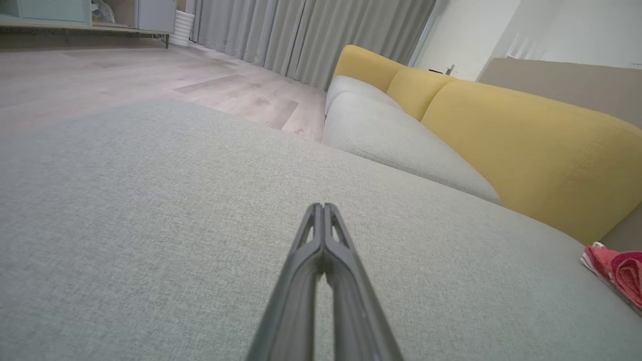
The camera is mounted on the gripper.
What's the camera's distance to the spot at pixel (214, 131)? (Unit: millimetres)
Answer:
361 mm
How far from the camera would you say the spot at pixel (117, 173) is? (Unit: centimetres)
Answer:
22.5 cm
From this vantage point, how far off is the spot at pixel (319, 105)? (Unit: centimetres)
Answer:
256.1 cm
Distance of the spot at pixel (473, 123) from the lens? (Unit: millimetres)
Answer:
1099 mm
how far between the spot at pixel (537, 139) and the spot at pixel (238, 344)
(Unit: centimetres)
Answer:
99.7 cm
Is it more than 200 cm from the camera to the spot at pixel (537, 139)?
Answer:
no
